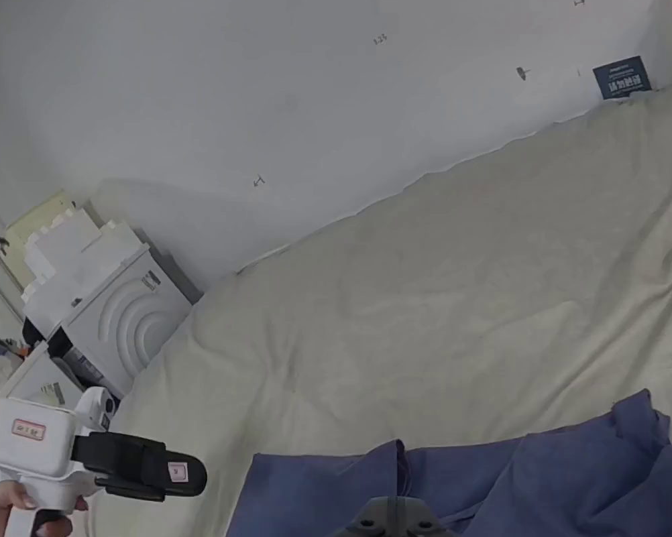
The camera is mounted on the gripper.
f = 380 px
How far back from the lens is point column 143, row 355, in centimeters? 136.4 centimeters
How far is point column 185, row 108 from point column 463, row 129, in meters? 1.016 meters
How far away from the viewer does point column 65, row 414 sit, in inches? 10.6 inches
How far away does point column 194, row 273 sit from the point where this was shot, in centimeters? 175.5 centimeters
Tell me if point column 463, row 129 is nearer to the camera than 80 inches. yes
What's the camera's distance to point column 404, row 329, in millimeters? 494 millimeters
